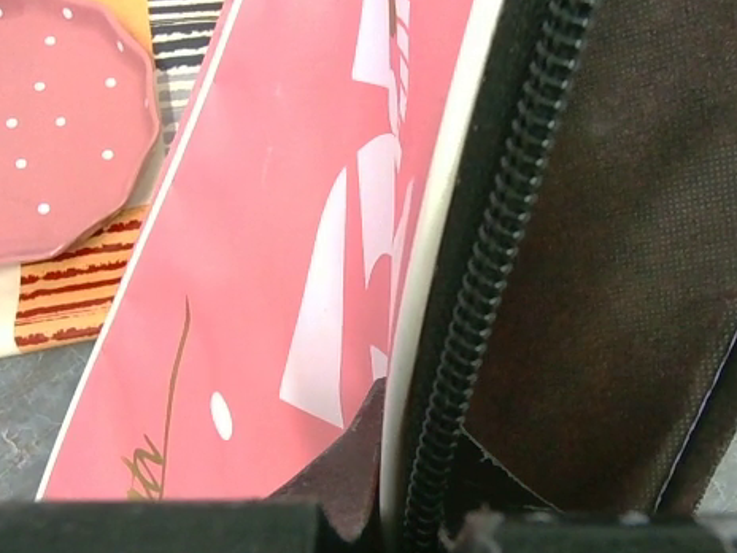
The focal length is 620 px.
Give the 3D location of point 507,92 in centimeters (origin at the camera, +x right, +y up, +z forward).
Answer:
(1.6, 2.1, 7.3)

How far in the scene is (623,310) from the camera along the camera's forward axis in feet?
0.479

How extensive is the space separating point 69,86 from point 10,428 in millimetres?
215

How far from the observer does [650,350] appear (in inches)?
5.74

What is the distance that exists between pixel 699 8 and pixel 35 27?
424 millimetres

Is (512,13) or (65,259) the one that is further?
(65,259)

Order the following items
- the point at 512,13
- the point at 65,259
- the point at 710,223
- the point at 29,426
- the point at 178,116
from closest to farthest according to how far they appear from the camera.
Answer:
the point at 512,13 < the point at 710,223 < the point at 29,426 < the point at 65,259 < the point at 178,116

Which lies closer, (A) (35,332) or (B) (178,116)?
(A) (35,332)

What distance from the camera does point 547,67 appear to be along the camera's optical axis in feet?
0.229

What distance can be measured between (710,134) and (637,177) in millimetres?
19

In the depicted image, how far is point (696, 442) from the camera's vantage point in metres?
0.146

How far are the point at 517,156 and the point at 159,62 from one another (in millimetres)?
416

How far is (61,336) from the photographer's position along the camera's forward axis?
1.212ft

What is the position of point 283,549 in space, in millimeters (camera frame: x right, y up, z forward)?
(-5, -15, 33)

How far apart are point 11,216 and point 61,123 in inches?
2.63

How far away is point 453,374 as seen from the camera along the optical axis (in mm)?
79

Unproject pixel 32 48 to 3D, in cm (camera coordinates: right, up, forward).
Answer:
(-21.6, 14.6, 42.6)

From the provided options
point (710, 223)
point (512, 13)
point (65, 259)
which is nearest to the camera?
point (512, 13)

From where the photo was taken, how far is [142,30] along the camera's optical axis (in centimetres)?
44.4

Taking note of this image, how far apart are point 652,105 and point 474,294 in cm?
9.1

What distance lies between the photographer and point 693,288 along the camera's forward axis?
0.142 metres

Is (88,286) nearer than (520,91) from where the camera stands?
No

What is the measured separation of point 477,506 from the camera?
0.246ft
